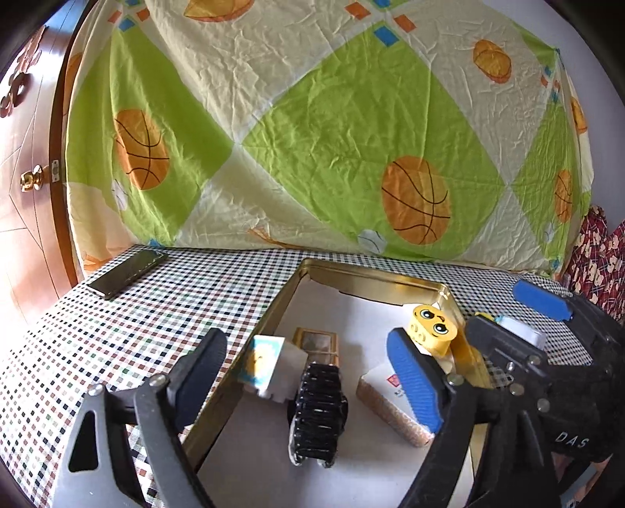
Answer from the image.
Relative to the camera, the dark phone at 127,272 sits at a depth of 0.32 m.
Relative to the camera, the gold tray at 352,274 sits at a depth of 0.30 m.
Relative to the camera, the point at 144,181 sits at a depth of 0.34 m.
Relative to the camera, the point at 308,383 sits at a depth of 0.14 m.
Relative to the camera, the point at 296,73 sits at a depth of 0.28 m.
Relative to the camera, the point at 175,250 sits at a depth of 0.42 m.
